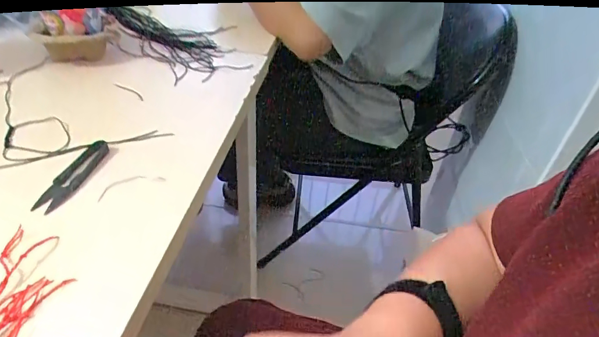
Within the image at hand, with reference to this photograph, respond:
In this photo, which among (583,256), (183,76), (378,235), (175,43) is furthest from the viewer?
(378,235)

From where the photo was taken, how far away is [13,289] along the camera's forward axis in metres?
0.312

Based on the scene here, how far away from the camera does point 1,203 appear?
0.385 m

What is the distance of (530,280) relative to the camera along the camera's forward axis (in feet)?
0.857

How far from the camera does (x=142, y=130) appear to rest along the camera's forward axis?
0.594 metres

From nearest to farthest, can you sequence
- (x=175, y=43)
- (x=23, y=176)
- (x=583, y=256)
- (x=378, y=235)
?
1. (x=583, y=256)
2. (x=23, y=176)
3. (x=175, y=43)
4. (x=378, y=235)

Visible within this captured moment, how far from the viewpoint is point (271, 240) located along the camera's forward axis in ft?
4.350

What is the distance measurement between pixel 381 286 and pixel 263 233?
0.636 meters

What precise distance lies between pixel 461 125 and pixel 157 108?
79.5 centimetres

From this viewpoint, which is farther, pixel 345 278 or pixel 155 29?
pixel 345 278

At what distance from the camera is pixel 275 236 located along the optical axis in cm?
131.4

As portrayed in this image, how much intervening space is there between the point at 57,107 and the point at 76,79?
68 mm

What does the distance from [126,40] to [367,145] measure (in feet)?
1.696

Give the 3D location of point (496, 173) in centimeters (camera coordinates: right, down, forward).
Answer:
(51.3, 1.3, 106.2)

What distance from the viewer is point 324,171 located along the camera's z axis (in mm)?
1016

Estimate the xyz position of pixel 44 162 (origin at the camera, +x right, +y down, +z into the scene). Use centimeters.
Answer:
(-27.4, -0.7, 43.8)

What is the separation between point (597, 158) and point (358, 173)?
764 millimetres

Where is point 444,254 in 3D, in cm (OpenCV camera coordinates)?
(12.4, 7.4, 34.8)

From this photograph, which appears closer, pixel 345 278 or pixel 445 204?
pixel 445 204

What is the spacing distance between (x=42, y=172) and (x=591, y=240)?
1.566ft

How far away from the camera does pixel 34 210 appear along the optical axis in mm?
381

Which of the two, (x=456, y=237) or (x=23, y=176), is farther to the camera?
(x=23, y=176)
